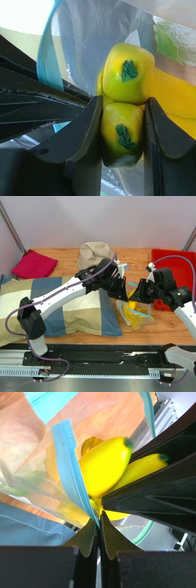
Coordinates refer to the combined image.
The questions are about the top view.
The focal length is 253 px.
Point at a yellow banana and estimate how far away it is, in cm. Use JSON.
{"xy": [121, 135], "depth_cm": 10.8}
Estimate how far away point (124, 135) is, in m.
0.108
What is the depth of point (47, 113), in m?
0.149
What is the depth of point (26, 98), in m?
0.134
